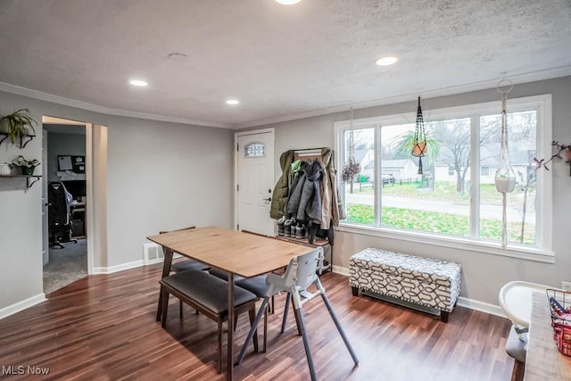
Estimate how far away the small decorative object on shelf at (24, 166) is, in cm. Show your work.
Edges: (12, 160), (38, 166)
Physical size ≈ 26.1 cm
Apparent size = √((38 - 12)² + (166 - 160)²) = 27 px
Focal length ≈ 290 px
Depth = focal length × physical size / apparent size = 290 × 26.1 / 27 = 280.3 cm
